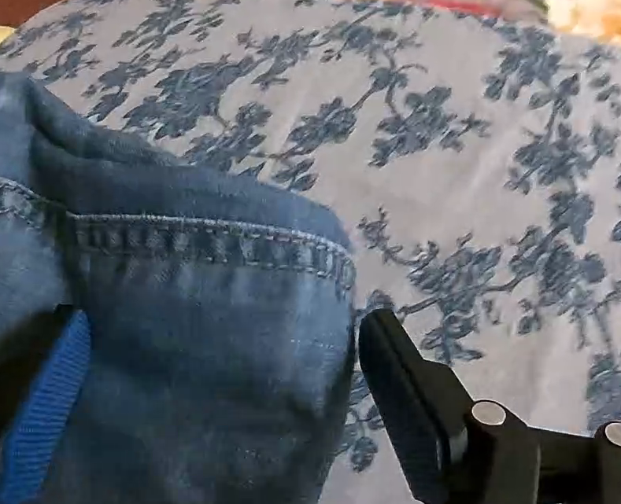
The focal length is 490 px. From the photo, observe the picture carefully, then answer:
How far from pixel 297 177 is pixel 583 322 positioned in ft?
0.558

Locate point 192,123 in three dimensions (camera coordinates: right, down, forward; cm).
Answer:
(-7.6, -8.4, 31.0)

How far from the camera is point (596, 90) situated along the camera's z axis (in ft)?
0.919

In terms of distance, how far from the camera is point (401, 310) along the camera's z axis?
0.745ft

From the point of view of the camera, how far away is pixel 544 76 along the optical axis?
295 mm

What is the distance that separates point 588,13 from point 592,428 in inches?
32.56

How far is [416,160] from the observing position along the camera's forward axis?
0.895ft

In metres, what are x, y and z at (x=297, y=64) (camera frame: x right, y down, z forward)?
(-0.006, -0.131, 0.335)

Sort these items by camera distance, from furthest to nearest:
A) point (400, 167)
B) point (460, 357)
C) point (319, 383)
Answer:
point (400, 167) → point (460, 357) → point (319, 383)

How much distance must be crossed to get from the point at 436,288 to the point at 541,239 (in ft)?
0.203

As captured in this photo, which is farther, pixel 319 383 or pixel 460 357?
pixel 460 357

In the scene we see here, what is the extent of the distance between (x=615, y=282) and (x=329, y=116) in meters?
0.193

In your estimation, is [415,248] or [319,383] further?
[415,248]

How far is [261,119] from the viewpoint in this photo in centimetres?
30.5

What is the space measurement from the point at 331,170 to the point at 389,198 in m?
0.038

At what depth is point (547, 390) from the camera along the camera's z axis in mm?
194

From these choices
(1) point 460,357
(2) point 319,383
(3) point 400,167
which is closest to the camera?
(2) point 319,383

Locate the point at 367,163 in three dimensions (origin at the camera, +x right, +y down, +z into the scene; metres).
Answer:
(0.033, -0.049, 0.277)

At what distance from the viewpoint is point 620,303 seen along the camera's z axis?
20.7 cm

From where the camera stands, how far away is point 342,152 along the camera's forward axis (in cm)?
28.3

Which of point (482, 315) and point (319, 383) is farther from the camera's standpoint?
point (482, 315)

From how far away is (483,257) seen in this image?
23.4 cm
